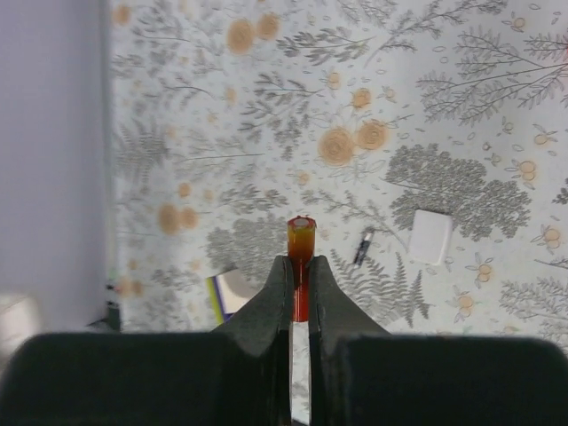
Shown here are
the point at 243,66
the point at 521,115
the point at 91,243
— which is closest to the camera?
the point at 521,115

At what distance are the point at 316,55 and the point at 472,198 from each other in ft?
0.708

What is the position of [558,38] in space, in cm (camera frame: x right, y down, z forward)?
(21.7, -13.8, 29.0)

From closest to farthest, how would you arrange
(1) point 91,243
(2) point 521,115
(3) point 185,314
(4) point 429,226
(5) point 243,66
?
(2) point 521,115, (4) point 429,226, (5) point 243,66, (3) point 185,314, (1) point 91,243

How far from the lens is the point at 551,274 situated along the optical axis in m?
0.309

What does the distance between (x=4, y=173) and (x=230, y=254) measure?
14.40 inches

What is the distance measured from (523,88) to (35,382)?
37.0cm

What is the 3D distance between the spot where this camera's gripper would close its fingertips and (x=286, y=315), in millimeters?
61

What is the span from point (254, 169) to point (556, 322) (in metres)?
0.341

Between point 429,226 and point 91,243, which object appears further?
point 91,243

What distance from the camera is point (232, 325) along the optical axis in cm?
8.3

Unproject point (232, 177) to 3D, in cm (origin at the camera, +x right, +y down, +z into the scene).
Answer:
(-6.4, -4.5, 48.5)

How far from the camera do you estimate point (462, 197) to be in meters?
0.341

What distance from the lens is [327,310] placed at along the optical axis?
0.295ft

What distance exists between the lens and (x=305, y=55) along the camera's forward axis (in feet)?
1.353

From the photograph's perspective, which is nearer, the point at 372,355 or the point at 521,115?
the point at 372,355

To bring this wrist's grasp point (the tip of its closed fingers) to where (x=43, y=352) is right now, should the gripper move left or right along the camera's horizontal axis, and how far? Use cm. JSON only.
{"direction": "left", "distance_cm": 2.8}

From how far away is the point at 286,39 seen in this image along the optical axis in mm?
423

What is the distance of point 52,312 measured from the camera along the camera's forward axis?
66.5 centimetres

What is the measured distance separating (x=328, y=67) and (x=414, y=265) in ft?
0.726

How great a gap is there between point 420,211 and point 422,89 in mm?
114

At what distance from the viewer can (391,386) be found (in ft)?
0.099

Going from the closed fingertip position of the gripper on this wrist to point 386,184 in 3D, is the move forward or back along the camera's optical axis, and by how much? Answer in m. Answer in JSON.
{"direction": "forward", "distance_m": 0.230}

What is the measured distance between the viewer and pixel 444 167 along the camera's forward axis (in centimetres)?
34.7

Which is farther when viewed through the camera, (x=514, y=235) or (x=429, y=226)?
(x=429, y=226)

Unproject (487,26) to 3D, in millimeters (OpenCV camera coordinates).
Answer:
(173, -159, 316)

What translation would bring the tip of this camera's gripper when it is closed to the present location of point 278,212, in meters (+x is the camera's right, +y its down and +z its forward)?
(-0.013, -0.020, 0.305)
